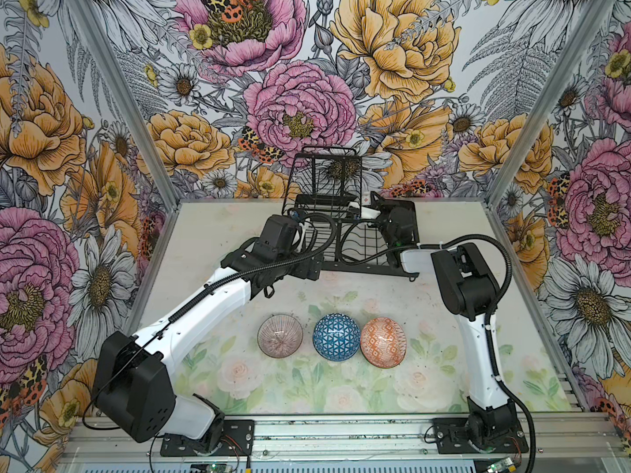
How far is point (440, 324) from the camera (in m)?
0.934
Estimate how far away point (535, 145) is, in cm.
104.6
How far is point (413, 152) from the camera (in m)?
1.125
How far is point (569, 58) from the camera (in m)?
0.863
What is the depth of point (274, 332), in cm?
89.4
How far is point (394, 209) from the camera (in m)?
0.879
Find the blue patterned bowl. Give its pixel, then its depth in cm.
(336, 335), 87.4 cm
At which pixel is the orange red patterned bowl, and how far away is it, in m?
(383, 343), 0.865 m
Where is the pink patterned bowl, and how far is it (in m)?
(280, 335), 0.896 m
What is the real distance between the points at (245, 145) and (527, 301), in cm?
99.9
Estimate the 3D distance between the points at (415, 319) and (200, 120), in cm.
86.9
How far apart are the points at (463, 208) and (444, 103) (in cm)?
41.3
